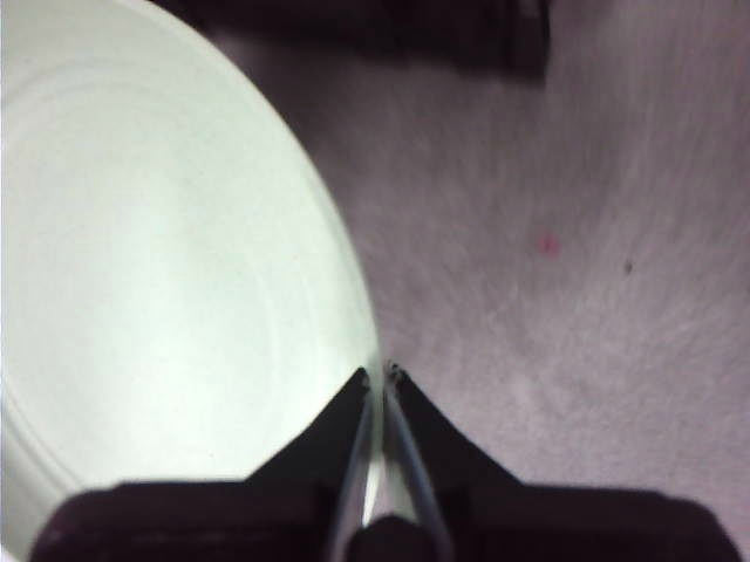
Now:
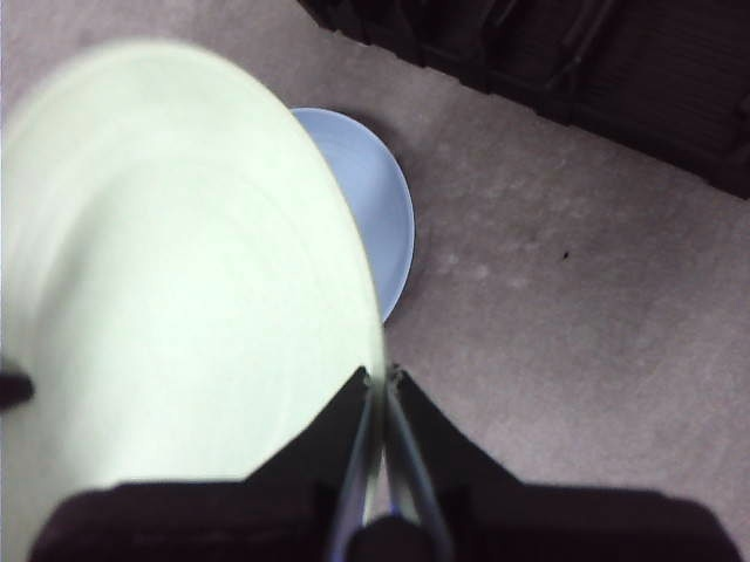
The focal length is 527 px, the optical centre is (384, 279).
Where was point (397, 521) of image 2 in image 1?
on the gripper
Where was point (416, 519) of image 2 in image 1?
on the gripper
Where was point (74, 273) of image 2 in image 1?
out of view
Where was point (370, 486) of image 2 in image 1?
moved
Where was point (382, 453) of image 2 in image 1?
on the gripper
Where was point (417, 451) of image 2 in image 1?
on the gripper
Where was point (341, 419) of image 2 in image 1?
on the gripper
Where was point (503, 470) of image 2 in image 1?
on the gripper
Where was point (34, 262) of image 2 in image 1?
out of view
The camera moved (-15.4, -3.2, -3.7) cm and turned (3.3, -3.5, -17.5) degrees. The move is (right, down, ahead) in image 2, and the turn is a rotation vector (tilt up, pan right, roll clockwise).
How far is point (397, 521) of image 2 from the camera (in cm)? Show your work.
Same point in image 1: it moves with the camera, so can't triangulate
Depth ≈ 7.0 cm
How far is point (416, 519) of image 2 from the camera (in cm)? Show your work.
Same point in image 1: it moves with the camera, so can't triangulate
Depth ≈ 8.7 cm
